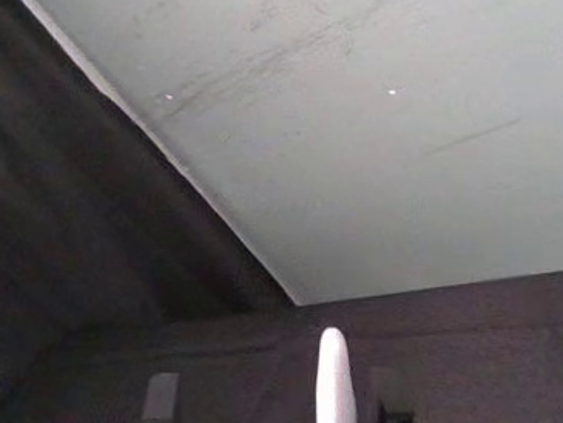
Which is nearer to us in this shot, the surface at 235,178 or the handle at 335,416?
It looks like the handle at 335,416 is nearer.
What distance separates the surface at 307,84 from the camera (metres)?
The camera is 0.760 m from the surface at 307,84.
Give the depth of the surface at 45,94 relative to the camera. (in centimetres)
Maybe 89.4 cm.
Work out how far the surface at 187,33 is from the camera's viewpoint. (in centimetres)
That's 79.1 cm.
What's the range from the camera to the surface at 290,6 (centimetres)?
I'd estimate 69.3 cm.
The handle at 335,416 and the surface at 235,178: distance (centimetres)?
~80.2 cm
